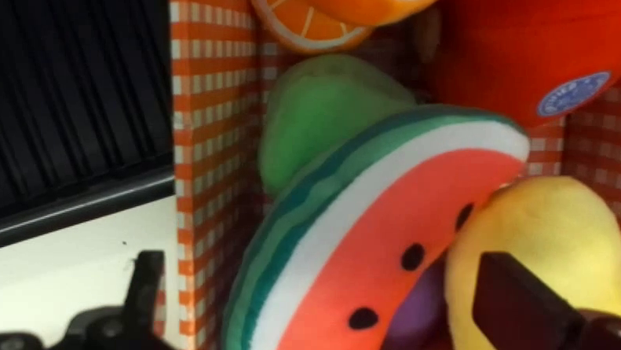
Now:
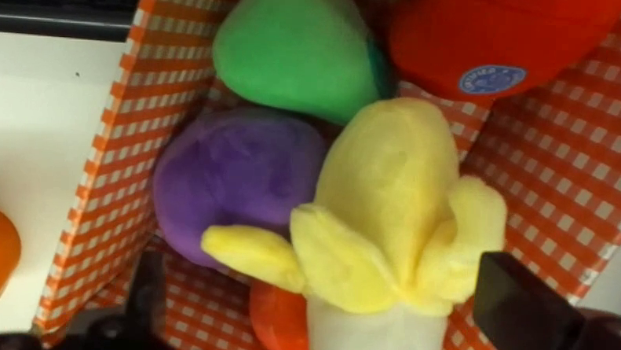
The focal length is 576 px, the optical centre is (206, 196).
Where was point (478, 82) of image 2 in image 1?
[560, 102]
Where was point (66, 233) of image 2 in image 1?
out of view
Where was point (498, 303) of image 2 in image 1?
on the gripper
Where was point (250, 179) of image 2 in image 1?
hidden
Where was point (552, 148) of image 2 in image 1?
out of view
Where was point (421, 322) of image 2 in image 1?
out of view
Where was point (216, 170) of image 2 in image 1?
hidden
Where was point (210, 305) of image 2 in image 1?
out of view
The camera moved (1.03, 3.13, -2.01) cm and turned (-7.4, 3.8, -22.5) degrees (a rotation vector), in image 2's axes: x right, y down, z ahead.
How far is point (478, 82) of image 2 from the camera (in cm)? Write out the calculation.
In image 1: (560, 102)
Lens distortion: small
Without the rotation = (560, 102) rotated by (7.4, -3.8, 22.5) degrees = (537, 165)
Parallax in y = 165 - 82 = 83 px
Pixels from centre = 165 - 196 = -31 px
Depth = (focal length · move down - pixels from centre · move ahead) / parallax = (576 · 3.13 - (-31) · (-2.01)) / 83 = (1802.88 - 62.31) / 83 = 1740.57 / 83 = 21.0 cm
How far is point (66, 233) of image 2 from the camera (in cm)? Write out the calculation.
In image 1: out of view, so can't triangulate
Depth by eye ≈ 23.1 cm
